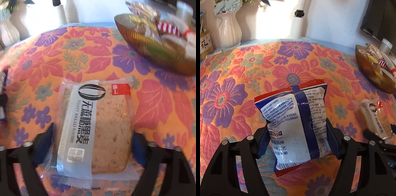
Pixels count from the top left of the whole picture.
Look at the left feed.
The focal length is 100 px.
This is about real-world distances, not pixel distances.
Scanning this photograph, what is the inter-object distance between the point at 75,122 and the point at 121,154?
53 millimetres

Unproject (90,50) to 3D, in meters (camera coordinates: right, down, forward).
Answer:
(-0.015, -0.106, 0.209)

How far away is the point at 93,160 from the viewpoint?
7.7cm

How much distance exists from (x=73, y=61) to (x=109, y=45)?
10.1 centimetres

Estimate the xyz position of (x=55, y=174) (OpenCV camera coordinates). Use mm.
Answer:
(-46, 87, 82)

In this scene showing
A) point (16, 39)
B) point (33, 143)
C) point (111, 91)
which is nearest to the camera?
point (33, 143)

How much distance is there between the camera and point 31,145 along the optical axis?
6.4 centimetres

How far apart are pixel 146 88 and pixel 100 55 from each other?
0.364 ft

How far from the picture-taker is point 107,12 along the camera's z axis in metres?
0.329

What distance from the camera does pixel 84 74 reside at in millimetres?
167

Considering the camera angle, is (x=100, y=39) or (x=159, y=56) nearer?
(x=159, y=56)

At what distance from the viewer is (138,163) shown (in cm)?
7.2

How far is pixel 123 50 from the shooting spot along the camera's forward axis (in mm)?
208

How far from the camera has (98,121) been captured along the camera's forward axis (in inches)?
3.76

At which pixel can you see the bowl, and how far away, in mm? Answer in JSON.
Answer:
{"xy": [155, 54], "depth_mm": 134}

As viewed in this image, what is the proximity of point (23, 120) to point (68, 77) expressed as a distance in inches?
4.06

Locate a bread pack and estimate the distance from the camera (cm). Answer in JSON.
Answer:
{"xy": [98, 128], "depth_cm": 9.1}

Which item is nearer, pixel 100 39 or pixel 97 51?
pixel 97 51

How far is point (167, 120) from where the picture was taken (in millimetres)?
119
